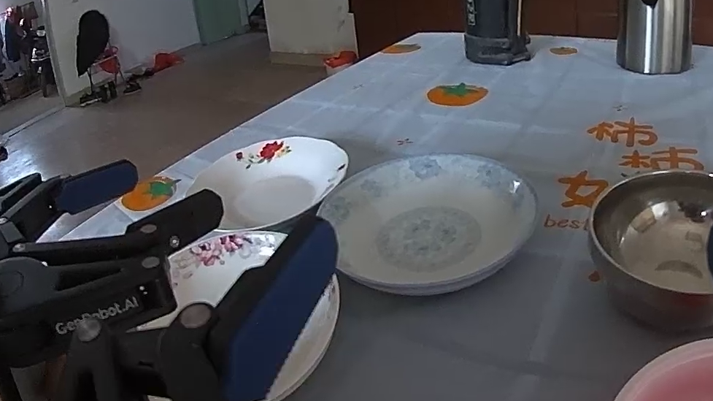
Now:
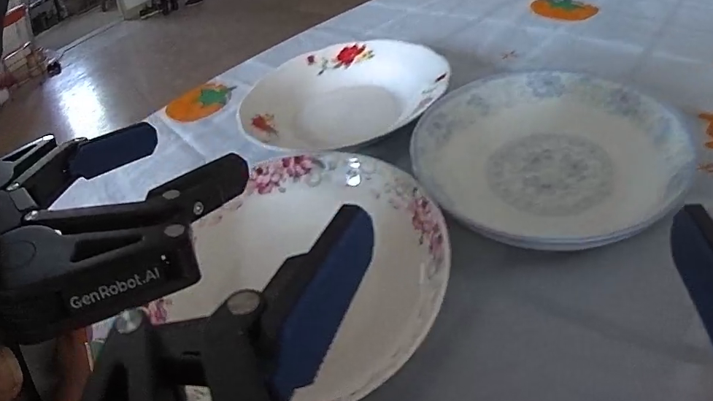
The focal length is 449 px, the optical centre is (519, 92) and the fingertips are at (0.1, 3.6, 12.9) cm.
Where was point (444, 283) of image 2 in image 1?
[333, 323]
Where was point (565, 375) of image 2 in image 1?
[430, 385]
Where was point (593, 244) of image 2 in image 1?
[453, 288]
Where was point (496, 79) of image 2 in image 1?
[384, 166]
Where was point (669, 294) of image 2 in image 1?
[516, 324]
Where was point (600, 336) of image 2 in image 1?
[459, 356]
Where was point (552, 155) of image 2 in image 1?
[429, 224]
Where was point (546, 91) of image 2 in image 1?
[426, 173]
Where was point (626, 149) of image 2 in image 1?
[489, 215]
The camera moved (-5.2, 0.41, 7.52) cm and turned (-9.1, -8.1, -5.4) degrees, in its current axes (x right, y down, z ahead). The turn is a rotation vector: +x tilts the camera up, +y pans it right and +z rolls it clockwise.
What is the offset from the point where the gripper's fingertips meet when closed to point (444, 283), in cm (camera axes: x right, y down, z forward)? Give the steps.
In image 1: (333, 323)
Lens distortion: too large to triangulate
Depth: about 17.5 cm
Right of the camera: about -3.2 cm
Down from the camera: about 8.0 cm
Offset = (right, down, depth) - fingertips = (-3.2, 8.0, 17.5) - (0.1, 3.6, 12.9) = (-3.3, 4.4, 4.6) cm
Is that point where the fingertips would close? no
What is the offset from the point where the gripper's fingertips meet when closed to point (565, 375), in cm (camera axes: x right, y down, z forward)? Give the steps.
In image 1: (430, 385)
Lens distortion: too large to triangulate
Depth: about 16.4 cm
Right of the camera: about 2.0 cm
Down from the camera: about 12.1 cm
Offset = (right, down, depth) - fingertips = (2.0, 12.1, 16.4) - (0.1, 3.6, 12.9) = (1.9, 8.5, 3.5) cm
Is that point where the fingertips would close? no
